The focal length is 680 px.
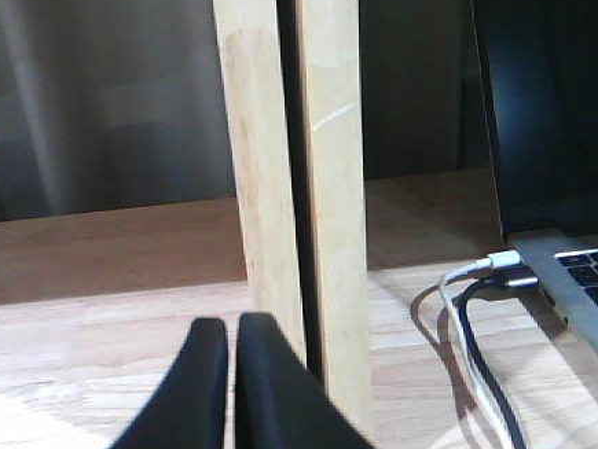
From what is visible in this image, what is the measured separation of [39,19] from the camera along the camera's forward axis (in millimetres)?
543

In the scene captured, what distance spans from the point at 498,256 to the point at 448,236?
0.055m

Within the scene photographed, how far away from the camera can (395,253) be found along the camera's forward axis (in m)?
0.458

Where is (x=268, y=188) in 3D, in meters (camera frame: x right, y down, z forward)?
(-0.010, -0.011, 0.217)

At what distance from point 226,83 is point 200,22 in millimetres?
392

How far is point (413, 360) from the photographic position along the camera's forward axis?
36.5cm

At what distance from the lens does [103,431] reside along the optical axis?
0.330 m

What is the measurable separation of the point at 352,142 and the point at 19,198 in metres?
0.487

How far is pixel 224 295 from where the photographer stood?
42.3 cm

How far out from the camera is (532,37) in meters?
0.441

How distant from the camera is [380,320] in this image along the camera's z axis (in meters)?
0.396

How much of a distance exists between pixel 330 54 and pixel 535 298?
0.255 metres

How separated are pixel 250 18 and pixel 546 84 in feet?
1.000

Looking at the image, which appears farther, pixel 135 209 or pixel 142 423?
pixel 135 209

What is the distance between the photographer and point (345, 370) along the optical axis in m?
0.262

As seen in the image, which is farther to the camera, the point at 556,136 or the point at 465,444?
the point at 556,136

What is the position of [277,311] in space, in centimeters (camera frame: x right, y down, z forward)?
(-0.8, 3.1, 24.1)

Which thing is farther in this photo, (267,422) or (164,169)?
(164,169)

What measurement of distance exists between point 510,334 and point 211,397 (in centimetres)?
31.8

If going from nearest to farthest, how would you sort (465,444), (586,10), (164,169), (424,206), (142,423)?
1. (142,423)
2. (465,444)
3. (586,10)
4. (424,206)
5. (164,169)

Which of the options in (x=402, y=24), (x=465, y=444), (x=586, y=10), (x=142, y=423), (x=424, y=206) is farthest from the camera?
(x=402, y=24)

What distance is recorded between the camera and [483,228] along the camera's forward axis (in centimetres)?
47.8

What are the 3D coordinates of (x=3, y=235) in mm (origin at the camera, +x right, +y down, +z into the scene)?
(-235, 9, 523)
